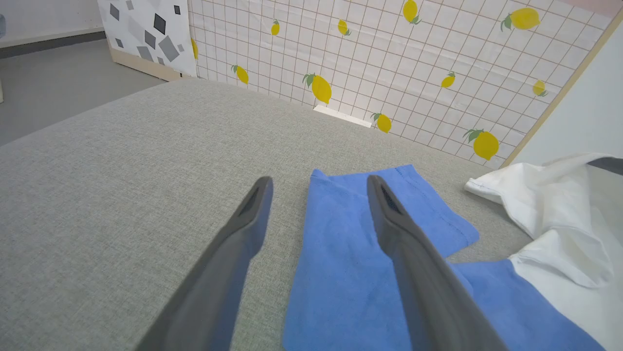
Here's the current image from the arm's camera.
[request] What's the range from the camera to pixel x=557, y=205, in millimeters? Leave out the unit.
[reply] 253
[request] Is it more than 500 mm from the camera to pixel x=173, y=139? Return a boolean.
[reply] False
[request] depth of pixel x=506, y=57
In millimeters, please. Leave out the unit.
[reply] 651
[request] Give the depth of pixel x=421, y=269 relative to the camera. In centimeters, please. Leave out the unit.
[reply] 6.6
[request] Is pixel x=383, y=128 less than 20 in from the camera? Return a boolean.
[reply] False
